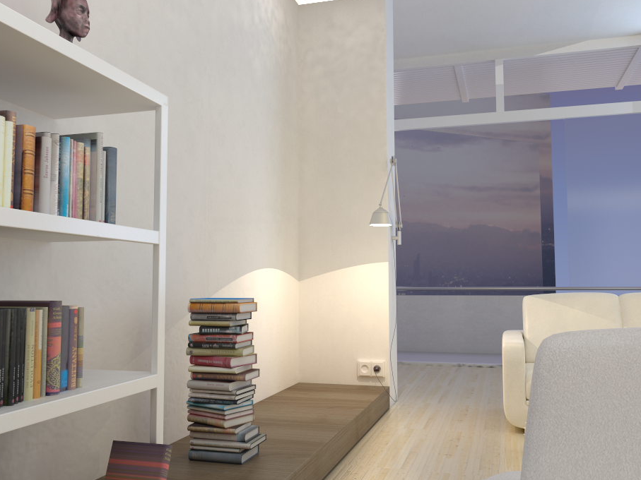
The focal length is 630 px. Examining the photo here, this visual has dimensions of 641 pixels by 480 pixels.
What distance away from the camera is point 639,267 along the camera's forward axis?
21.6ft

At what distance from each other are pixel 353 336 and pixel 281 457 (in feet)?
6.80

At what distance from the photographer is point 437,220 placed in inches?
494

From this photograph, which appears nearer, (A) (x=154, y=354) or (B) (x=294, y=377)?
(A) (x=154, y=354)

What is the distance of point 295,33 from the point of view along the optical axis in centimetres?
496

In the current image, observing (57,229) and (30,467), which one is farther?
(30,467)

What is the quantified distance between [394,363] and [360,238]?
1022mm

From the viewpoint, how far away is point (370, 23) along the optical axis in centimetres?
489

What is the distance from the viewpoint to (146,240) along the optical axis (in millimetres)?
1982

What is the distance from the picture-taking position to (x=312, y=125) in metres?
4.96

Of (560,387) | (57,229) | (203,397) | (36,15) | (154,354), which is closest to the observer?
(560,387)

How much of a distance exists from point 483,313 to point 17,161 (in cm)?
719

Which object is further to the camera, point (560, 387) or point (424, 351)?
point (424, 351)

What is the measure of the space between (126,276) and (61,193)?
101 cm

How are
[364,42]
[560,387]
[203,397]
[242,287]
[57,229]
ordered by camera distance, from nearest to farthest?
[560,387], [57,229], [203,397], [242,287], [364,42]

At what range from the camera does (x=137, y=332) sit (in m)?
2.73

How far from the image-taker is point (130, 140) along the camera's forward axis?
272 cm

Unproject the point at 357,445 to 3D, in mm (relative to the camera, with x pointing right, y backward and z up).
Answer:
(209, -3577, -1175)

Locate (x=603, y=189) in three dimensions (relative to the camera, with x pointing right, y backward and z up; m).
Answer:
(3.05, -6.75, 0.54)

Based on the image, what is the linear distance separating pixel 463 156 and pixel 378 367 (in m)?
9.04

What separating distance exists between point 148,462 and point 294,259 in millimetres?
2937

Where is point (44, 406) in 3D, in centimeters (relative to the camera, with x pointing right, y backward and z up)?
(-67, -153, -41)

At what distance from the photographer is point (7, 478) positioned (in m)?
2.00
